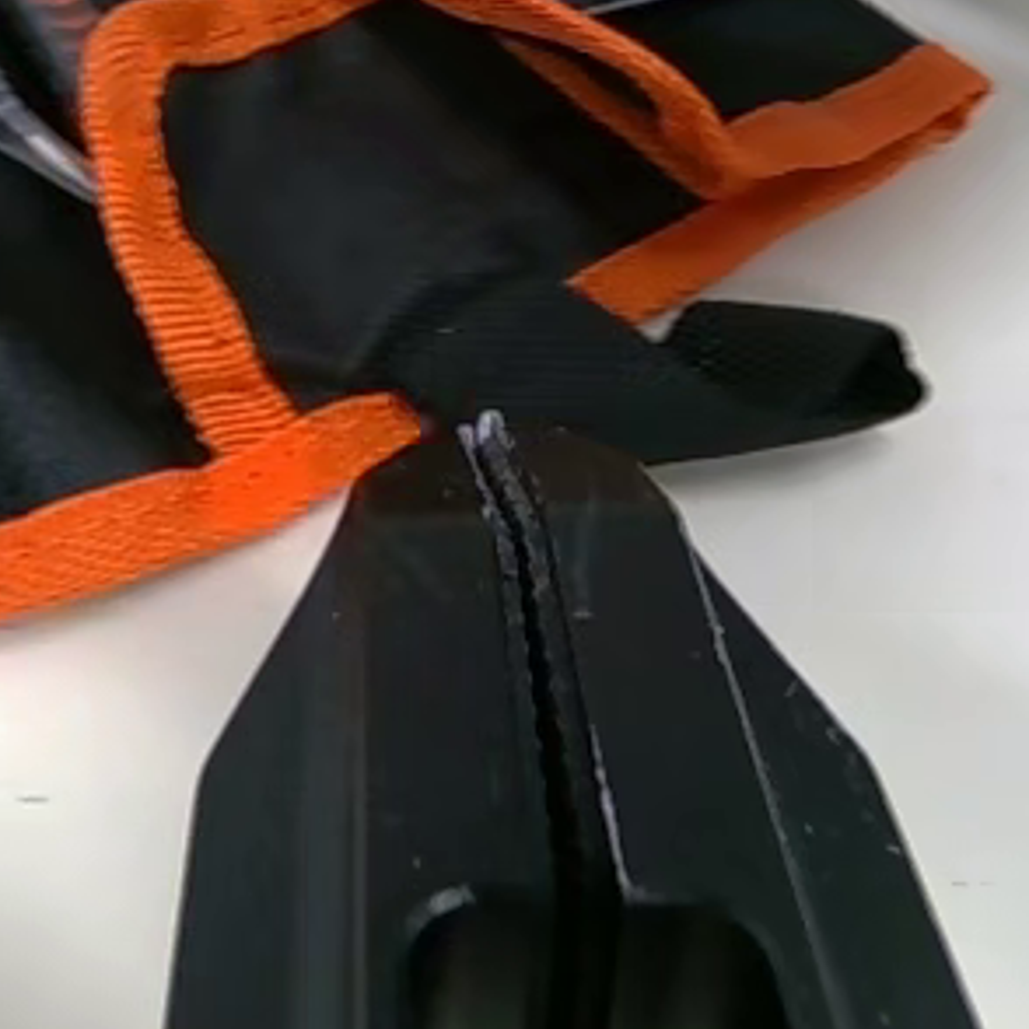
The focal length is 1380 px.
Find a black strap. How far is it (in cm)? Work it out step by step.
Pixel: (645, 369)
Edge pixels: (390, 350), (919, 407)
Size in pixels = √((919 - 390)² + (407 - 350)²) = 532 px
Actual size ≈ 5.8 cm
Distance from the camera = focal length · actual size / size in pixels = 1380 · 5.8 / 532 = 15.0 cm
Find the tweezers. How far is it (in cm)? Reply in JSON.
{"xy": [19, 134], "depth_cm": 16.4}
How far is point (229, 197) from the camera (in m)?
0.157
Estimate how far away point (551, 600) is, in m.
0.071
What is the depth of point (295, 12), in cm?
17.0
